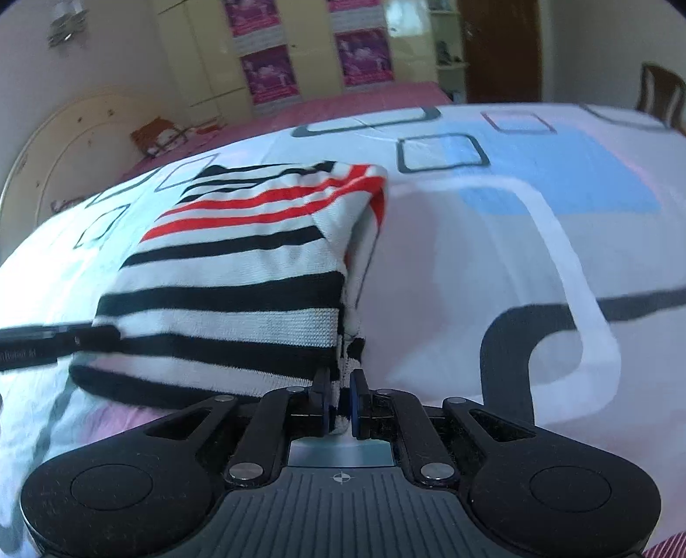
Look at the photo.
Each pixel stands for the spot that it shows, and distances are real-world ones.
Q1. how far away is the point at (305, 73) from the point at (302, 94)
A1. My estimate is 16.8 centimetres.

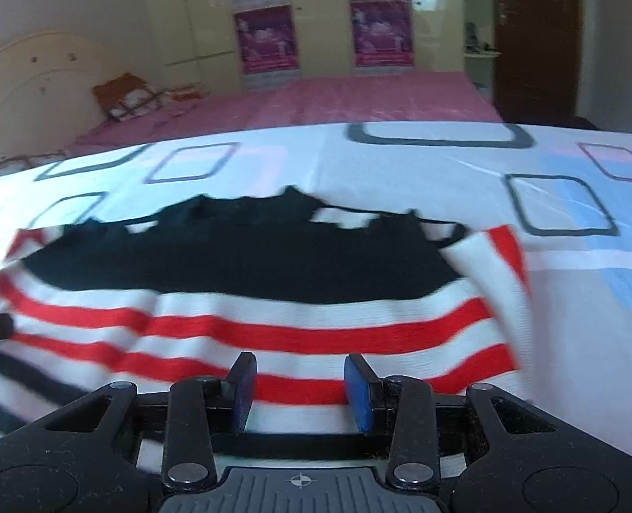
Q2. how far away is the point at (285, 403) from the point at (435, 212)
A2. My estimate is 20.2 centimetres.

